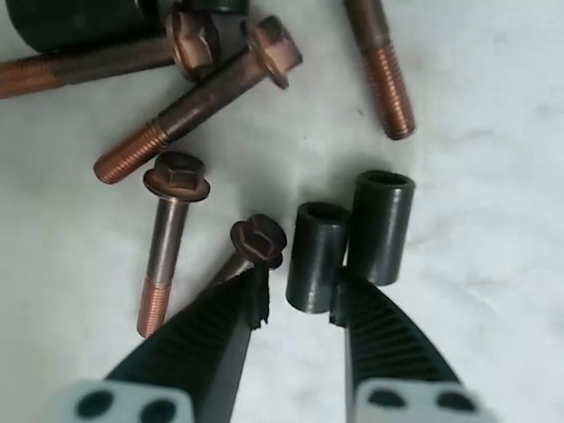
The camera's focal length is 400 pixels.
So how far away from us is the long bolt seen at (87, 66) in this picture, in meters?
around 0.11 m

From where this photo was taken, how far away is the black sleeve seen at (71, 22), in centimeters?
around 10 cm

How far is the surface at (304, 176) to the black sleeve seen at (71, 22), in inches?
around 3 in

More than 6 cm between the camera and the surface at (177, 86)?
yep

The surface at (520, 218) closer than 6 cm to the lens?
nope

